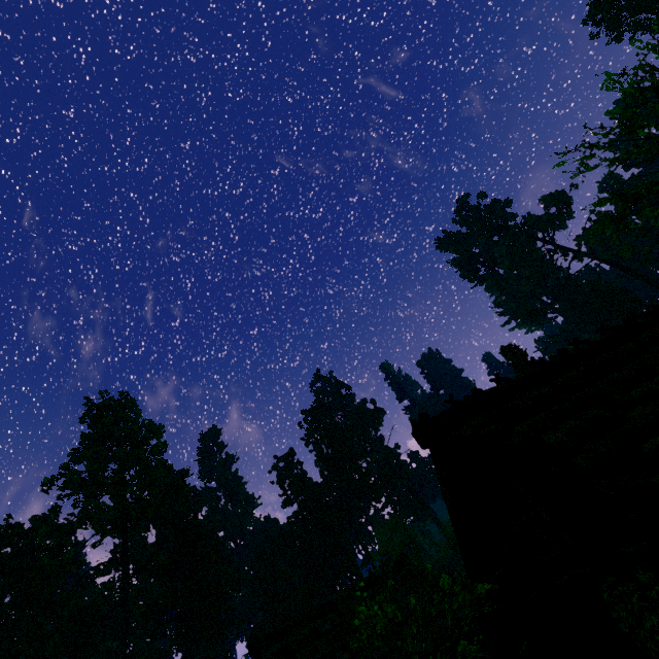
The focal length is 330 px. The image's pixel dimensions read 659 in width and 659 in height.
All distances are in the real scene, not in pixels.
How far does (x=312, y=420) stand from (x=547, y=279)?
63.7 metres

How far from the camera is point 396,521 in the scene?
189 feet

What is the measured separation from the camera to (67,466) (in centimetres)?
5097

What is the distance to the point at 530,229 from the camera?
70188 mm

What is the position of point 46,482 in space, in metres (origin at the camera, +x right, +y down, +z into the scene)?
(-37.88, 20.49, 44.16)

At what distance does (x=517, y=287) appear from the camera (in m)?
76.8

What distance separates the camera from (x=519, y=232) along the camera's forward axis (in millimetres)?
72812

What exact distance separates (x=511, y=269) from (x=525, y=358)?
3131cm

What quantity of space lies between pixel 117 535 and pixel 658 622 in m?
64.4

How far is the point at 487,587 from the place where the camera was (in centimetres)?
699

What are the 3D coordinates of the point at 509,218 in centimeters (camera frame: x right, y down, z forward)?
(4345, -2677, 7969)

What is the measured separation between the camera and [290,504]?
6544 cm

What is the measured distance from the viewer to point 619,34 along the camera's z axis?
54969 millimetres

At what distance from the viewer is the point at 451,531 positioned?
162 feet

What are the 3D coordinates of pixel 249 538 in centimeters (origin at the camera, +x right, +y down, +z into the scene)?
(-1871, 4888, 7725)

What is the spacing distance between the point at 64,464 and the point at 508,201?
103229 millimetres
